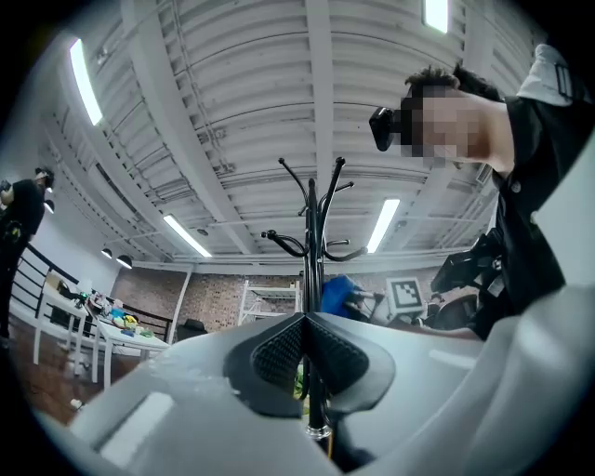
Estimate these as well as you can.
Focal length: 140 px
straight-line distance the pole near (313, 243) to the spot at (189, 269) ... 4.41 m
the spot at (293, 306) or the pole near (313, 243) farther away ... The spot at (293, 306)
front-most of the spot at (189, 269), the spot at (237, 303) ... The spot at (237, 303)
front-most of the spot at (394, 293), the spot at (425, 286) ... The spot at (394, 293)
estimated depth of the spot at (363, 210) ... 2.33 m
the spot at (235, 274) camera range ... 3.22 m
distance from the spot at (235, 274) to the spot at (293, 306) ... 1.63 m
